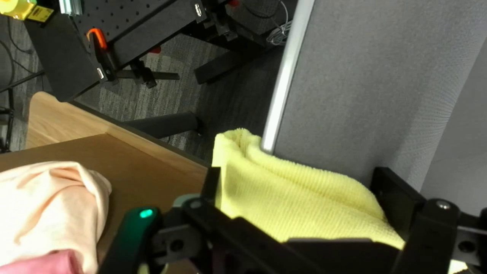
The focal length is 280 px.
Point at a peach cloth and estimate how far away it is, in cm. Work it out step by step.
Position in the image: (54, 193)
Edge pixels: (48, 252), (57, 162)
Size in the image = √((57 - 48)² + (252 - 162)²) = 90 px
True size ≈ 11.1 cm
Distance from the camera = focal length · true size / size in the image = 280 · 11.1 / 90 = 34.5 cm
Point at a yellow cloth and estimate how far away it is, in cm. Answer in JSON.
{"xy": [299, 201], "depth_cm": 13.8}
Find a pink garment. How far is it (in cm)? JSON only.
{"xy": [58, 263], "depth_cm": 31.2}
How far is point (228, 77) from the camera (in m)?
1.304
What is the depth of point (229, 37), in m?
0.518
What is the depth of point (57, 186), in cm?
35.0
